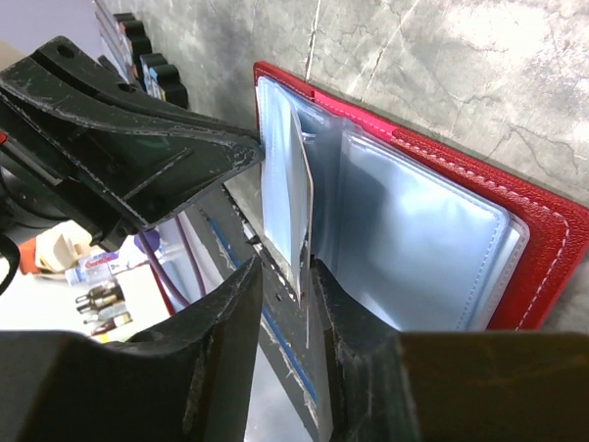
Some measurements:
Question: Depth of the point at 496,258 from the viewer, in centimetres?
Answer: Roughly 9.9 centimetres.

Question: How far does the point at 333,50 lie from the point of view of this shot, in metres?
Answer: Roughly 0.138 metres.

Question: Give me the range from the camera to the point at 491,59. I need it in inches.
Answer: Roughly 3.5 inches.

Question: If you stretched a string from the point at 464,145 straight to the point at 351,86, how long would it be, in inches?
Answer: Roughly 2.0 inches.

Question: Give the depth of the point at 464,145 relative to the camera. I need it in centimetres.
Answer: Roughly 10.4 centimetres.

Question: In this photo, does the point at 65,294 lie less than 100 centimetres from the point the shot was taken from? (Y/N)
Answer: N.

